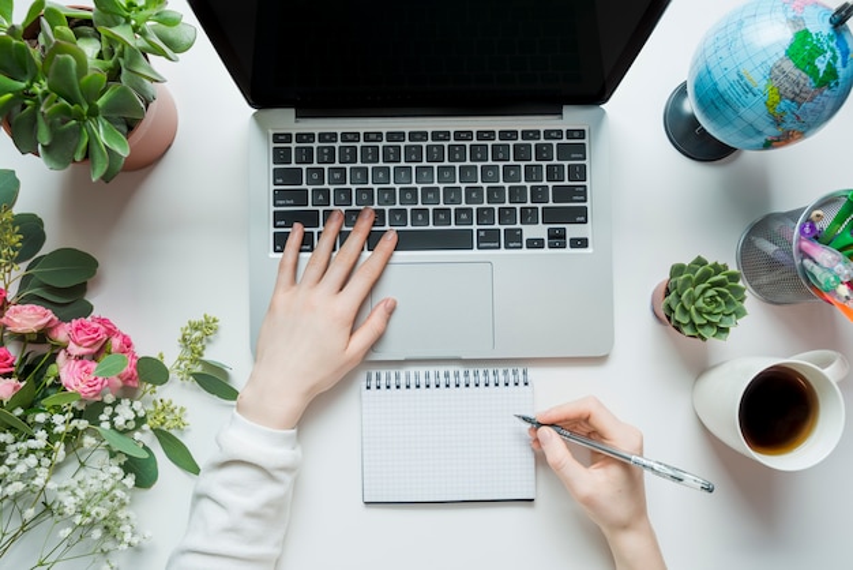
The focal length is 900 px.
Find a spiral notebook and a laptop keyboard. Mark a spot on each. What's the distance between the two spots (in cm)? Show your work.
Spiral notebook: pixel (446, 435), depth: about 73.8 cm
Laptop keyboard: pixel (438, 186), depth: about 72.7 cm
Offset across the image: about 20.4 cm
Depth offset = 73.8 - 72.7 = 1.1 cm
Distance = sqrt(offset across the image^2 + depth offset^2) = sqrt(20.4^2 + 1.1^2) = 20.4 cm
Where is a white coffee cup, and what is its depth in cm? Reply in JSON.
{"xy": [776, 407], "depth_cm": 71.6}
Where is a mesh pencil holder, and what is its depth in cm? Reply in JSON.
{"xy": [782, 252], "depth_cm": 71.1}
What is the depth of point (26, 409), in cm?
69.5
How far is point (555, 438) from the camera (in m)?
0.71
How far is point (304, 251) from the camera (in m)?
0.73
